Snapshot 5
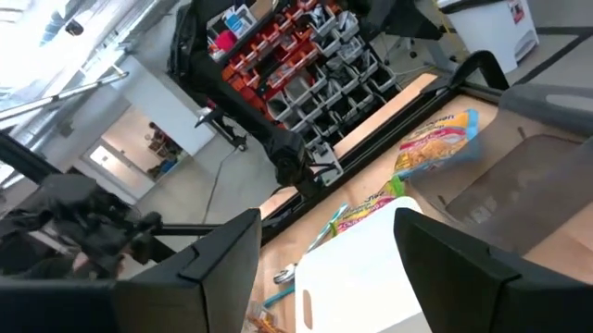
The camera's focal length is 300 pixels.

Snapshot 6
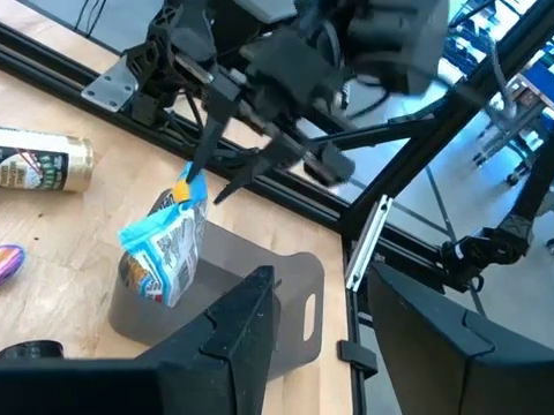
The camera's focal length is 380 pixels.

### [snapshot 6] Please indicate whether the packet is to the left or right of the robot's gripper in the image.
Left

